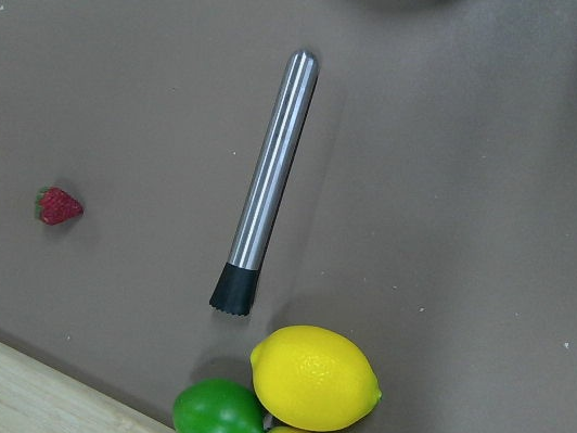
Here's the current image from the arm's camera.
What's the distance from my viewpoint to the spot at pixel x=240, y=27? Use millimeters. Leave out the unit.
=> 412
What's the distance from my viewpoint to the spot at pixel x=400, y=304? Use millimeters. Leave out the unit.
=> 369
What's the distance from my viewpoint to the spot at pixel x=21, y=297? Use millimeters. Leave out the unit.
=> 458
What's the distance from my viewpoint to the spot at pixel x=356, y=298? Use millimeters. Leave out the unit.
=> 378
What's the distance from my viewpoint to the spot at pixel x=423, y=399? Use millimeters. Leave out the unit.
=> 362
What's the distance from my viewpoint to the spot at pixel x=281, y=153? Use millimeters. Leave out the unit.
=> 380
